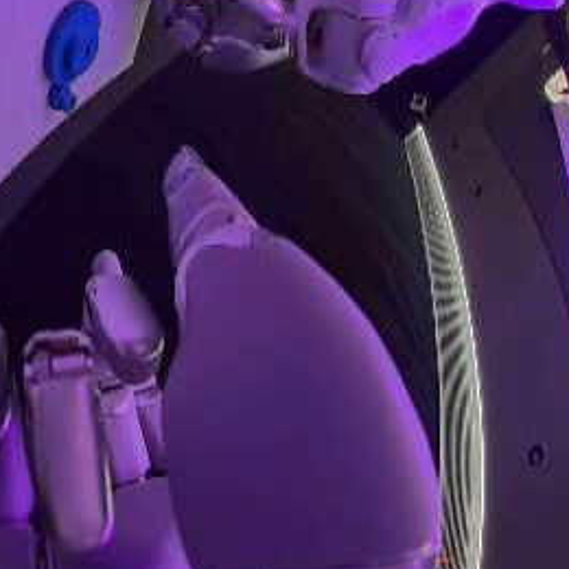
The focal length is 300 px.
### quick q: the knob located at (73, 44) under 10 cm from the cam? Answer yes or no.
no

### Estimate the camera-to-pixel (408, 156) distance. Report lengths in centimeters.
220 cm

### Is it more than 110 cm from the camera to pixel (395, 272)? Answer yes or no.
yes

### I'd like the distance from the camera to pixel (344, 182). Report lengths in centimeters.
137 cm

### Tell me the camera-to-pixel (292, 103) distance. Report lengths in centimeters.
134 cm

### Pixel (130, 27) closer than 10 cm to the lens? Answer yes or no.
no

